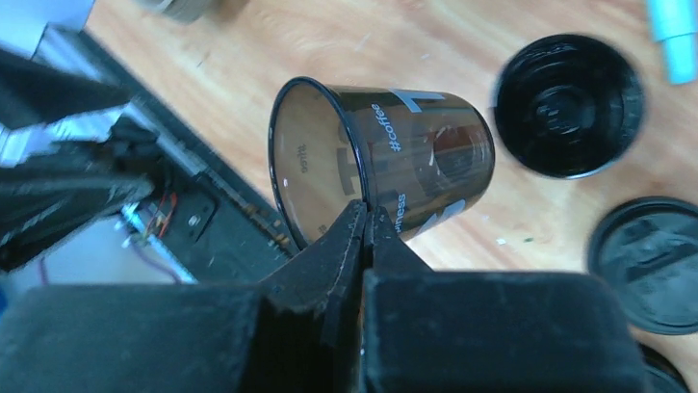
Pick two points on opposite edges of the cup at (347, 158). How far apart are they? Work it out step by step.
Physical size ≈ 11.5 cm
Endpoints: (269, 165), (493, 147)
Size in pixels = sqrt((493 - 269)^2 + (165 - 147)^2) = 225 px
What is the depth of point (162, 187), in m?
0.527
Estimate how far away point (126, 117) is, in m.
0.558
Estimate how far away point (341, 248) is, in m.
0.097
